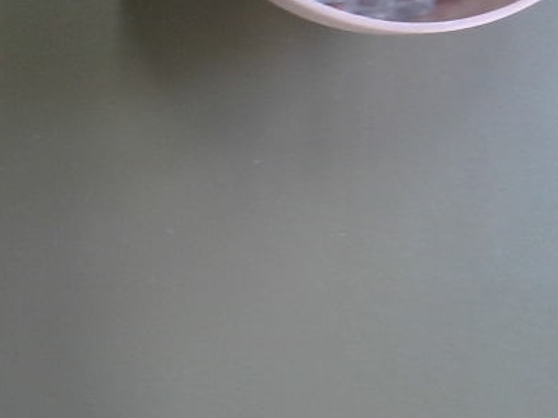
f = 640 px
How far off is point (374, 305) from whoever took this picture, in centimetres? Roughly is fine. Approx. 33 cm
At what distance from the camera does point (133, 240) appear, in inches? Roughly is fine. Approx. 12 in
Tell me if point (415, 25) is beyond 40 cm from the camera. No
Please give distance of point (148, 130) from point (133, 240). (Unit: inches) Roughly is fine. Approx. 2 in
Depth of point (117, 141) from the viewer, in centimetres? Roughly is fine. Approx. 30 cm
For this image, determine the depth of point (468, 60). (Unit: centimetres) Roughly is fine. Approx. 33 cm
